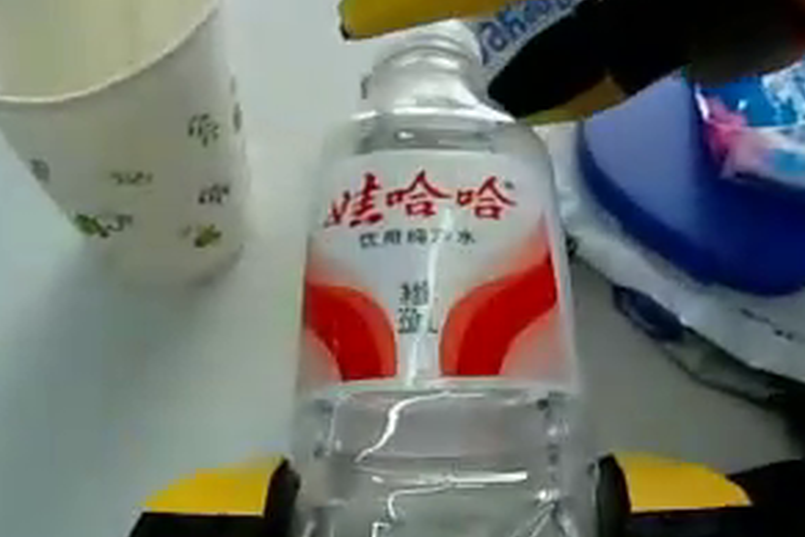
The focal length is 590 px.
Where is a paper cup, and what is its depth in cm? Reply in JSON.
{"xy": [92, 61], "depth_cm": 13.6}
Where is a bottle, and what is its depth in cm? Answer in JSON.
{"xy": [442, 453], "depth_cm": 8.6}
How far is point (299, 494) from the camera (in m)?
0.094
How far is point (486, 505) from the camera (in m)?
0.083
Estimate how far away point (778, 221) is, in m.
0.156
